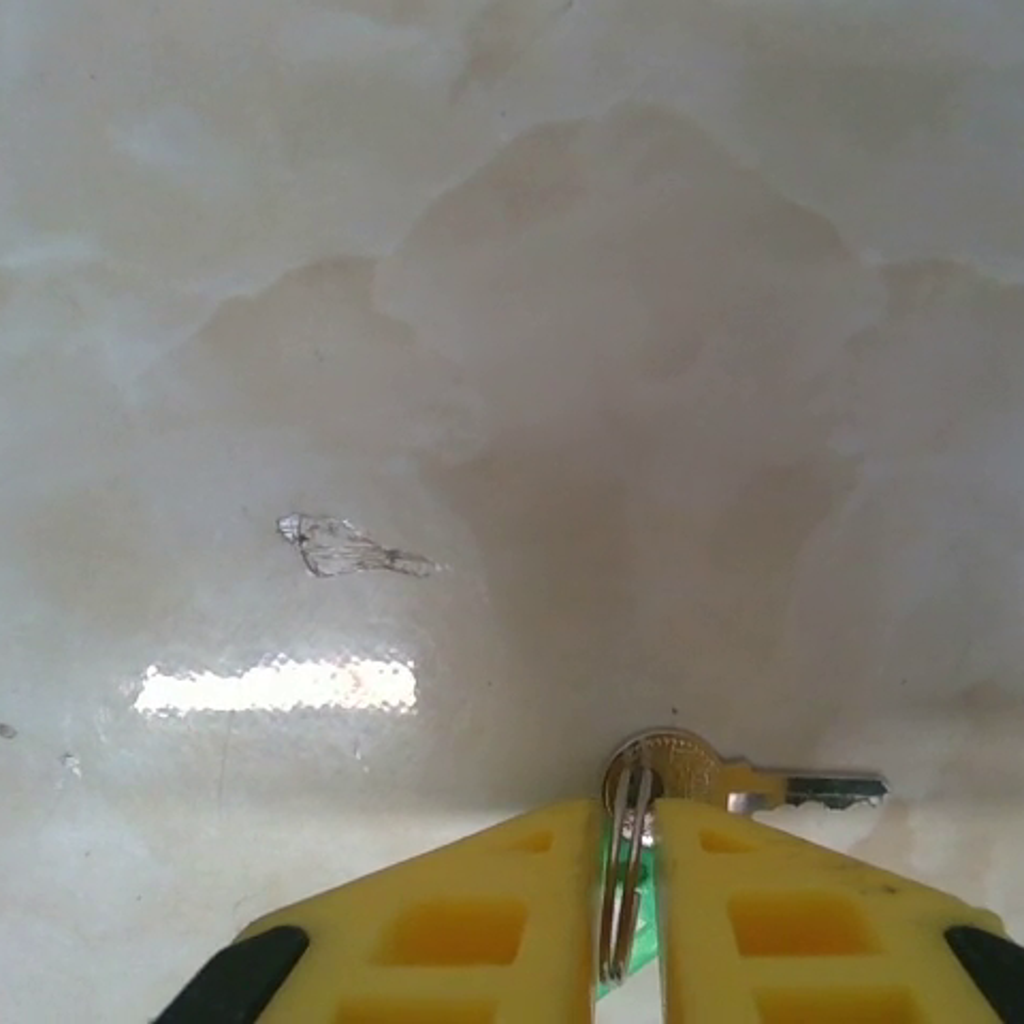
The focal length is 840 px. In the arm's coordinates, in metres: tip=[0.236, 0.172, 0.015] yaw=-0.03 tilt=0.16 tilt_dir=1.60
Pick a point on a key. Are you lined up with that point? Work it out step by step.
Key: at (737, 781)
Going straight down, the gripper lands at: (631, 791)
Offset right in the picture ≈ 0.013 m
Offset up in the picture ≈ 0.000 m
Picture right, in the arm's axes = (cos(yaw), sin(yaw)) = (cos(-0.03), sin(-0.03)) = (1.000, -0.030)
Picture up, in the arm's axes = (-sin(yaw), cos(yaw)) = (0.030, 1.000)
Move = offset right * picture right + offset up * picture up = 0.013 * (1.000, -0.030) + 0.000 * (0.030, 1.000) = (0.013, 0.000) m
New position = tip + move = (0.236, 0.172) + (0.013, 0.000) = (0.249, 0.172) m
Length of the move = sqrt(0.013^2 + 0.000^2) = 0.013 m
Lined up (within 0.02 m)? 0.013 < 0.02, so yes
